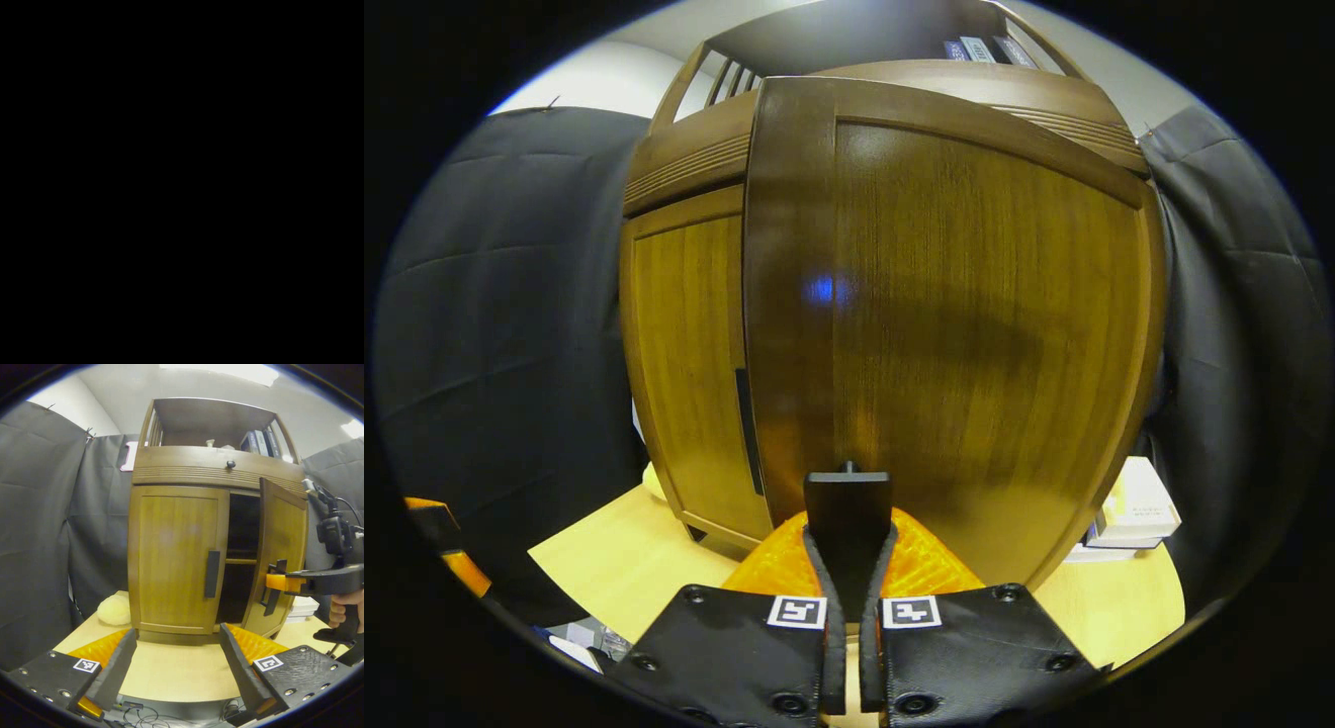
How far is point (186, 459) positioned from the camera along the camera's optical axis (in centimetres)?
44.0

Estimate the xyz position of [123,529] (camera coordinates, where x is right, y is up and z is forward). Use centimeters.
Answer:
(-39.0, 13.1, 103.7)

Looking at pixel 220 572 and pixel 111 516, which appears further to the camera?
pixel 111 516

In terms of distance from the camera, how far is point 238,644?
0.350 feet

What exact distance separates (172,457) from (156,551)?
1.119ft

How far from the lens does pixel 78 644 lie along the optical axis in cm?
42.3

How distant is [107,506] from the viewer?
102.7 centimetres

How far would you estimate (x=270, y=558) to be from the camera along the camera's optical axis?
337 mm

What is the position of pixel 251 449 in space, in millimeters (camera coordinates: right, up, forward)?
(339, 523, 592)

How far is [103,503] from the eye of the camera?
102.4cm

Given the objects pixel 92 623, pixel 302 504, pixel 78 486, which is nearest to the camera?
pixel 302 504

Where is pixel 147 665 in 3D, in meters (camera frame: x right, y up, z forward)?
(-0.120, -0.490, 0.417)

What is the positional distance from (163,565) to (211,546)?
6.02 inches

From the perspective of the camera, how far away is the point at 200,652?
52.0 centimetres

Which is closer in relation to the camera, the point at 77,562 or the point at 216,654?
the point at 216,654

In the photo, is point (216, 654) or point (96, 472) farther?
point (96, 472)

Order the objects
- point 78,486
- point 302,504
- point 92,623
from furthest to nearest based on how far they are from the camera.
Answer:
point 78,486, point 92,623, point 302,504

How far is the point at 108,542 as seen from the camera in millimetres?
1028

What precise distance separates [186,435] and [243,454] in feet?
2.111

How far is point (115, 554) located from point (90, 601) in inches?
18.91

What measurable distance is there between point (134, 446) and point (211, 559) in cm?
125.0

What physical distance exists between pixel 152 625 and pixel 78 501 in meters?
1.089

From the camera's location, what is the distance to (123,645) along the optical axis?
0.109m
